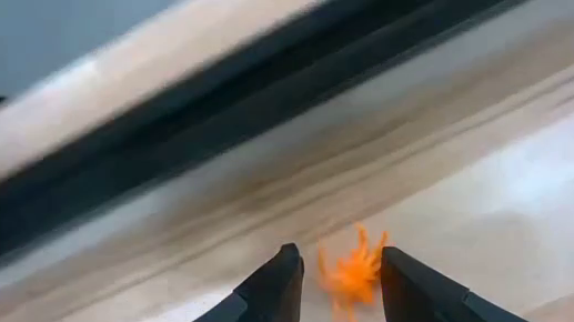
How much should the claw move across and up or down to aim at the orange spider (cm)?
Answer:
Move 0.2 cm to the right and 0.6 cm down.
